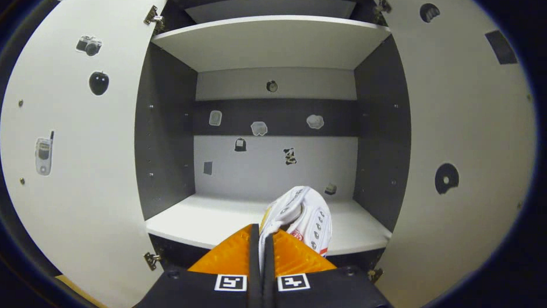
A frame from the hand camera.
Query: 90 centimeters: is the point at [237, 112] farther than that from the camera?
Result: no
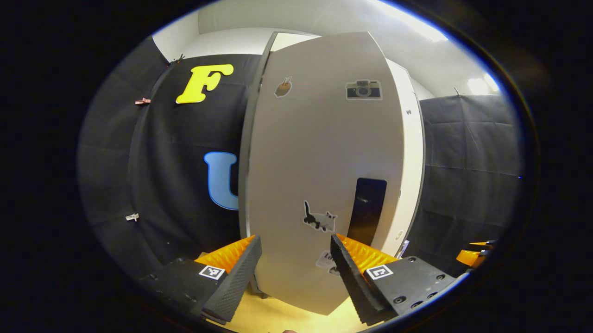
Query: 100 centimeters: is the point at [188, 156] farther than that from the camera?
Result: no
